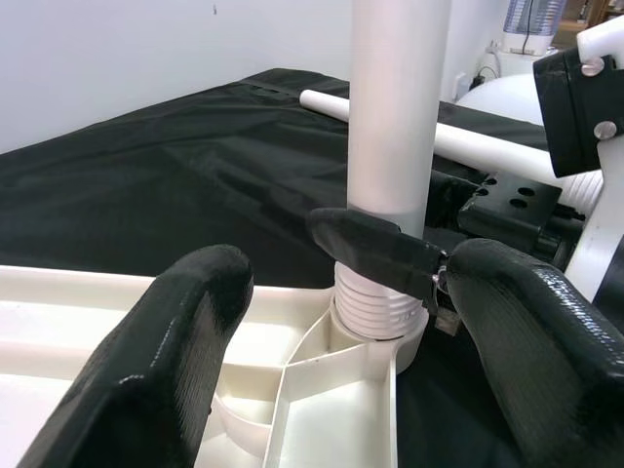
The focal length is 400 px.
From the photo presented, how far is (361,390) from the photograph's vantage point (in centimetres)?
17.9

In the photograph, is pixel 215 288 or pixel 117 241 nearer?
pixel 215 288

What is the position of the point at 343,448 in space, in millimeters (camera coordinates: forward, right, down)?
(158, 11, 86)

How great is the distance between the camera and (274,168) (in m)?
0.372

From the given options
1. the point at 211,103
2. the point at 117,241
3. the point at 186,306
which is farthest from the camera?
the point at 211,103

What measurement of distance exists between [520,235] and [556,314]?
88 mm

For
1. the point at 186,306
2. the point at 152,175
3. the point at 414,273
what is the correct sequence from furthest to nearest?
1. the point at 152,175
2. the point at 414,273
3. the point at 186,306

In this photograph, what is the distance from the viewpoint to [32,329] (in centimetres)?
20.2

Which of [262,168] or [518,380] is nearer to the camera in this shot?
[518,380]

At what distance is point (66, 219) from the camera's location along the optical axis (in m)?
0.306

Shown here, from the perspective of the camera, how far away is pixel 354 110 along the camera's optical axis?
148 millimetres

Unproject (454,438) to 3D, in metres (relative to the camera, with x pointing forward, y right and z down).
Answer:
(0.171, 0.062, 0.088)

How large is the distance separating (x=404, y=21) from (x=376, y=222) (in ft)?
0.230

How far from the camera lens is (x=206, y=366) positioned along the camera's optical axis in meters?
0.072

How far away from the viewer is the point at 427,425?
174 millimetres

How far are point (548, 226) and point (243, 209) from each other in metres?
0.226

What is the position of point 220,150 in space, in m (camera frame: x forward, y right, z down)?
(0.404, -0.100, -0.093)

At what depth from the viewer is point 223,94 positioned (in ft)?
1.857

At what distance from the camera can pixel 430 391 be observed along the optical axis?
186 mm

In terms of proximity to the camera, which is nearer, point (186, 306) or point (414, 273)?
point (186, 306)

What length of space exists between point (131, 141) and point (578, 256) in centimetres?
43.0

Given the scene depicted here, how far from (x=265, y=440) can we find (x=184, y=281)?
11.1cm

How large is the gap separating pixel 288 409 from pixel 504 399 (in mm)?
117
